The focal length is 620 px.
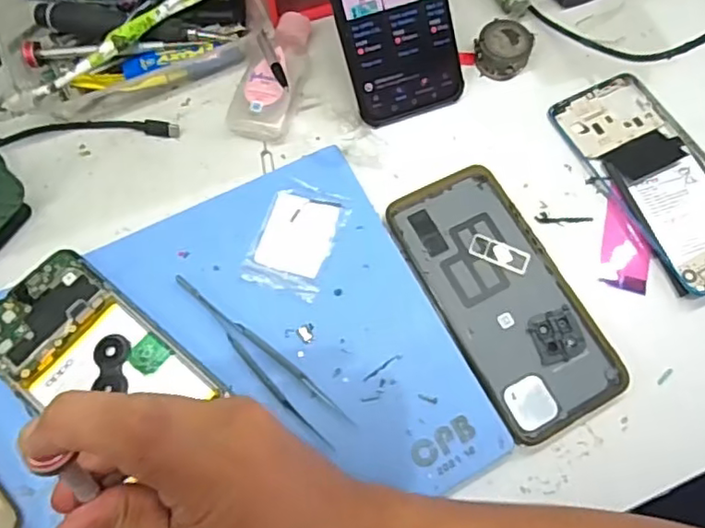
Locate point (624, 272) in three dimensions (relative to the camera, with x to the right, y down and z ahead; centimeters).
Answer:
(17.2, 0.5, 38.3)

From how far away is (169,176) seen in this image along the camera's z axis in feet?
1.383

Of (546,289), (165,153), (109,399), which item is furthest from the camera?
(165,153)

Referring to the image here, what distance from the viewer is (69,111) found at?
43.2cm

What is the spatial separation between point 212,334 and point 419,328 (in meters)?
0.119

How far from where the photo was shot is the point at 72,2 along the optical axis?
427 mm

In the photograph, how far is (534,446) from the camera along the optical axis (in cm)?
34.9

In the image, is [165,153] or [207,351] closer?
[207,351]

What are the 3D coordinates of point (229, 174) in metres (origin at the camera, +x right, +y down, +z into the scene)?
(-0.082, -0.061, 0.420)

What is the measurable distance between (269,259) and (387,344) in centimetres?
8.8

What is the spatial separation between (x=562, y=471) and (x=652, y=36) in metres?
0.329

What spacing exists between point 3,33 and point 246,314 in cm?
30.3

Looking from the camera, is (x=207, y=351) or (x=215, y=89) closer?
(x=207, y=351)

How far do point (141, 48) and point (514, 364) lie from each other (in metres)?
0.327

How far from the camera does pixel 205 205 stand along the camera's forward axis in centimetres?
41.2

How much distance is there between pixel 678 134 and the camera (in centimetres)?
41.3

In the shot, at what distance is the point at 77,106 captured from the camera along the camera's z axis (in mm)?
434

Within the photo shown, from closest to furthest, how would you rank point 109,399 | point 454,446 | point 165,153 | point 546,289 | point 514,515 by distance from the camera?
point 109,399
point 514,515
point 454,446
point 546,289
point 165,153

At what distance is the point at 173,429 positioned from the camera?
21.6 centimetres

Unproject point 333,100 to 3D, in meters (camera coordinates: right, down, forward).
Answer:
(-0.013, -0.115, 0.430)

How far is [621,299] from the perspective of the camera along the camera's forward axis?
1.238 feet

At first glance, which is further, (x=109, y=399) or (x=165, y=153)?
(x=165, y=153)

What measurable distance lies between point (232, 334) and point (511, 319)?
0.165m
